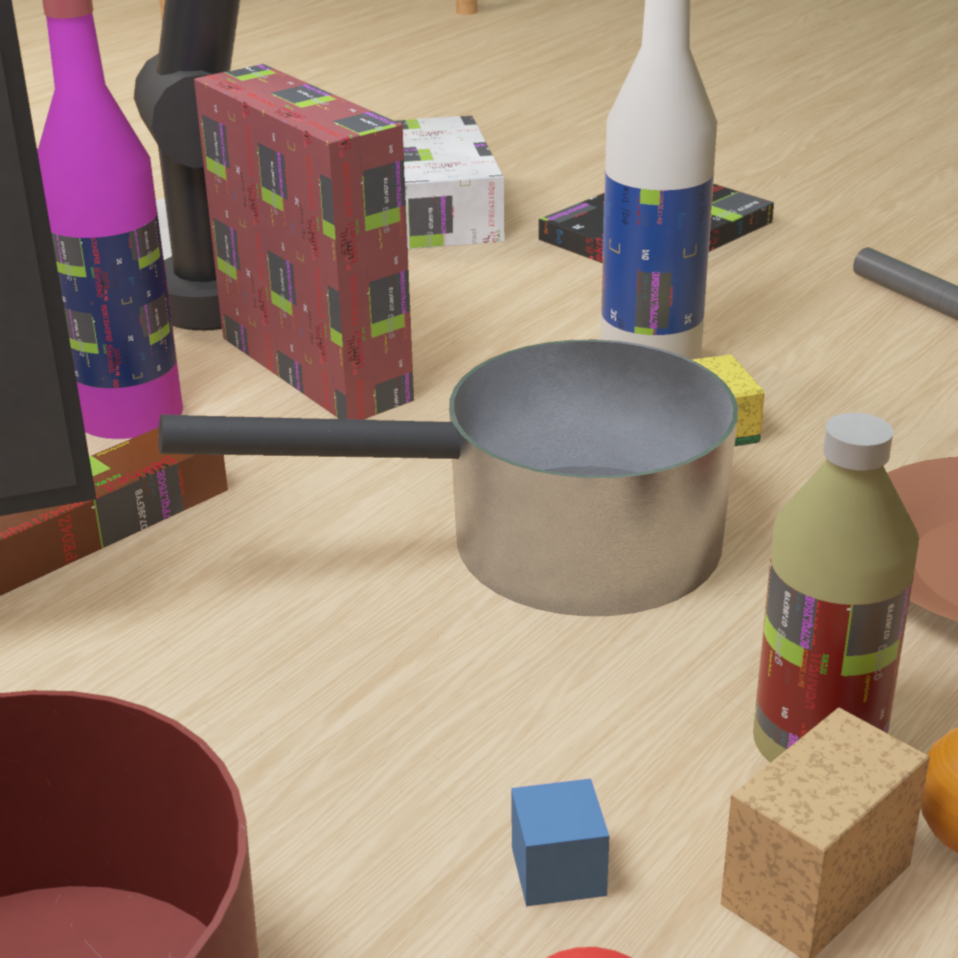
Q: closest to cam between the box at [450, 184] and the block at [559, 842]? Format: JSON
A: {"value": "block"}
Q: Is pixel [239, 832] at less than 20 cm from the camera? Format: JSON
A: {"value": false}
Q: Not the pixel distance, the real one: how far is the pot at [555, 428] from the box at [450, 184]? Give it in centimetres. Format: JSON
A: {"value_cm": 39}
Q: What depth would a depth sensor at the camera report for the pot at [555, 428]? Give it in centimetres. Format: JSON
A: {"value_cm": 101}
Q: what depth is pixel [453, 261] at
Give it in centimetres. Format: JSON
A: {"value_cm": 133}
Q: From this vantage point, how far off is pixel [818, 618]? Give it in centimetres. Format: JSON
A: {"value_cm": 72}
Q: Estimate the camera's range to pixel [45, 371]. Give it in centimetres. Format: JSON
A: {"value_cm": 79}
